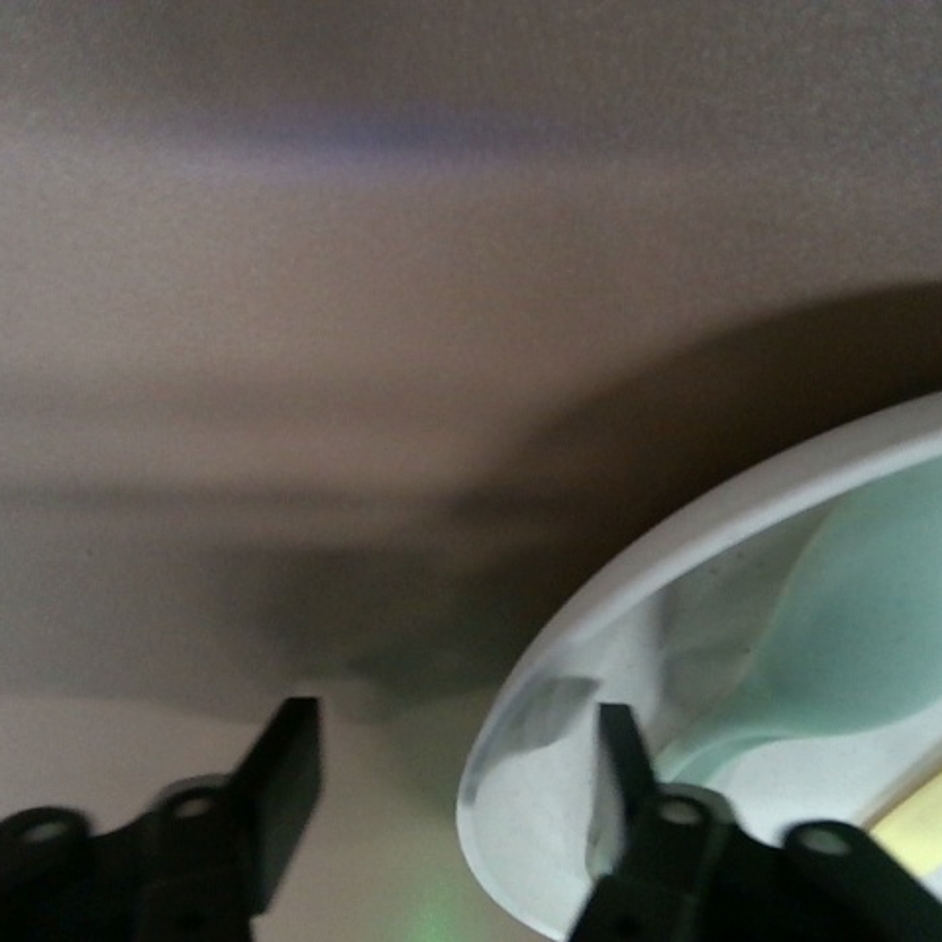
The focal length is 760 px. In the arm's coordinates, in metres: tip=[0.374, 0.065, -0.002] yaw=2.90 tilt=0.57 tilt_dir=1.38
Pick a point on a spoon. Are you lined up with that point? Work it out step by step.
Spoon: pixel (911, 587)
Spot straight below the gripper: (456, 766)
Gap right in the image ~ 0.071 m
Gap up in the image ~ 0.068 m
Image right, in the arm's axes = (cos(yaw), sin(yaw)) = (cos(2.90), sin(2.90)) = (-0.971, 0.239)
Image up, in the arm's axes = (-sin(yaw), cos(yaw)) = (-0.239, -0.971)
Move = gap right * image right + gap up * image up = 0.071 * (-0.971, 0.239) + 0.068 * (-0.239, -0.971) = (-0.085, -0.049) m
Goal = tip + move = (0.374, 0.065) + (-0.085, -0.049) = (0.289, 0.016) m
Length of the move = sqrt((-0.085)**2 + (-0.049)**2) = 0.098 m
Lined up (within 0.02 m)? 0.098 >= 0.02, so no
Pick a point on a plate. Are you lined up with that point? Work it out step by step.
Plate: pixel (548, 805)
Spot straight below the gripper: (456, 766)
Gap right in the image ~ 0.020 m
Gap up in the image ~ -0.013 m
Image right, in the arm's axes = (cos(yaw), sin(yaw)) = (cos(2.90), sin(2.90)) = (-0.971, 0.239)
Image up, in the arm's axes = (-sin(yaw), cos(yaw)) = (-0.239, -0.971)
Move = gap right * image right + gap up * image up = 0.020 * (-0.971, 0.239) + (-0.013) * (-0.239, -0.971) = (-0.016, 0.017) m
Goal = tip + move = (0.374, 0.065) + (-0.016, 0.017) = (0.358, 0.082) m
Length of the move = sqrt((-0.016)**2 + 0.017**2) = 0.023 m
Lined up (within 0.02 m)? 0.023 >= 0.02, so no
